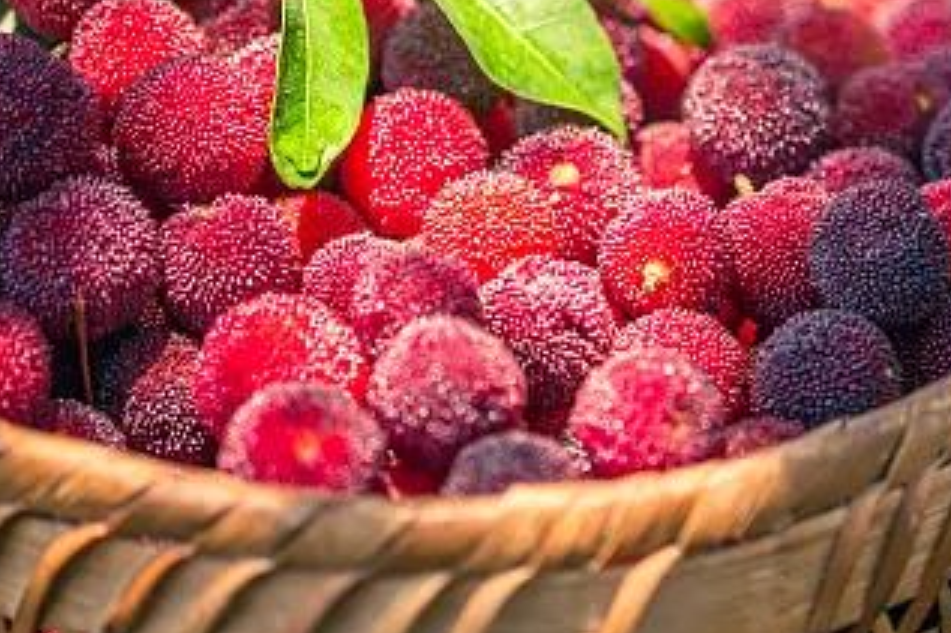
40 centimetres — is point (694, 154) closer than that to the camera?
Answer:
no
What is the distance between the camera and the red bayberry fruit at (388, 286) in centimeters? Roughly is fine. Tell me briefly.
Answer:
The range from the camera to the red bayberry fruit at (388, 286) is 52 centimetres.
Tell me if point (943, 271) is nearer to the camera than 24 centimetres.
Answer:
no
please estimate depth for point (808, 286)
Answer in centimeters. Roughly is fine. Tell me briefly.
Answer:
The camera is separated from point (808, 286) by 54 centimetres.
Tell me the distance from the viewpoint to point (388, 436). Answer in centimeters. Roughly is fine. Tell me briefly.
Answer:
The range from the camera to point (388, 436) is 50 centimetres.
